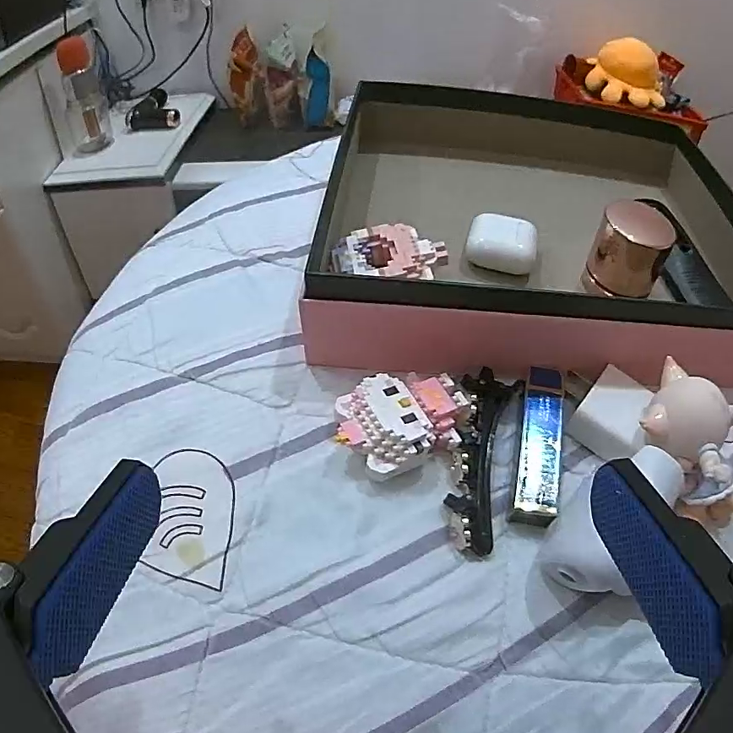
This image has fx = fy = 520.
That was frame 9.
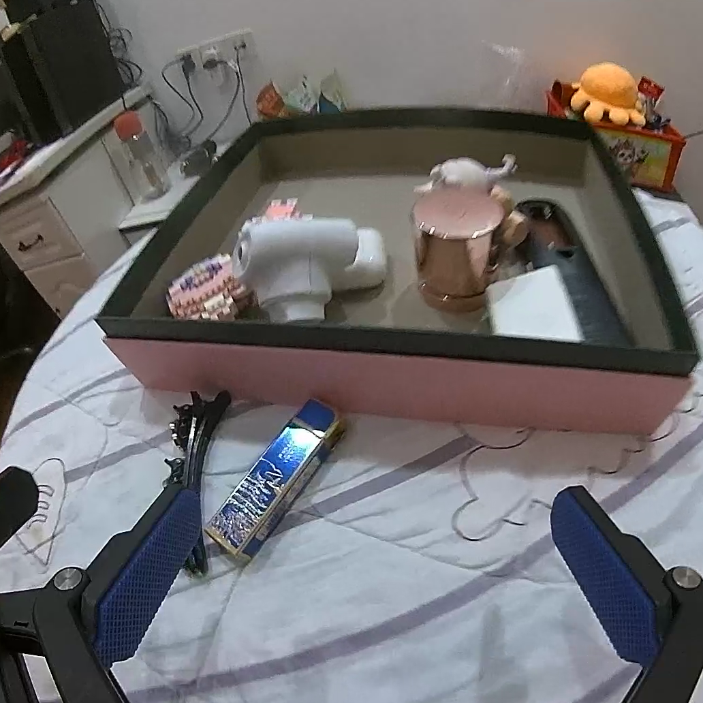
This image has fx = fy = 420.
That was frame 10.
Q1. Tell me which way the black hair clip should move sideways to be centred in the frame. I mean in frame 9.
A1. left

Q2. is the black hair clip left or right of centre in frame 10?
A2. left

